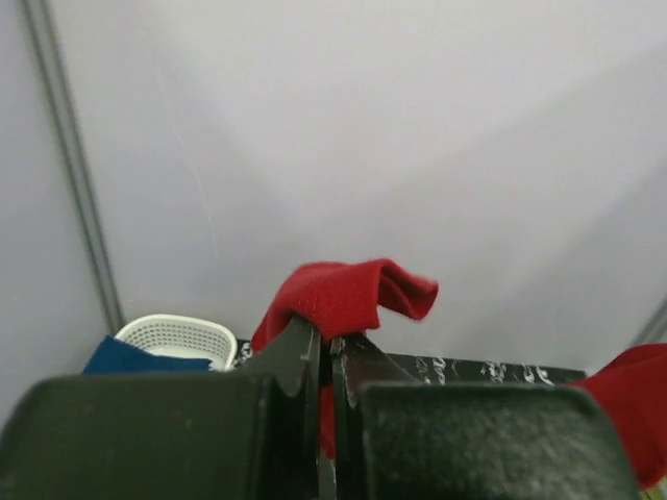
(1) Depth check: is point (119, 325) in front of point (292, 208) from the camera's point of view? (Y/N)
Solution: N.
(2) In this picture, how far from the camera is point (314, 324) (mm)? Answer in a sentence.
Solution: Relative to the camera, point (314, 324) sits at a depth of 113 millimeters.
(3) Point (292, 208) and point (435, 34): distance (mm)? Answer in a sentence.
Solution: The direct distance between point (292, 208) and point (435, 34) works out to 363 millimeters.
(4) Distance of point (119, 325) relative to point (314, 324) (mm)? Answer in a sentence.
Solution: The direct distance between point (314, 324) and point (119, 325) works out to 937 millimeters.
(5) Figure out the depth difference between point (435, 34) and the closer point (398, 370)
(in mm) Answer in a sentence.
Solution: The difference in camera distance, point (435, 34) minus point (398, 370), is 500 millimeters.
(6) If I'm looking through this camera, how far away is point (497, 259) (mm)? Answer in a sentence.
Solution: The depth at point (497, 259) is 809 millimeters.
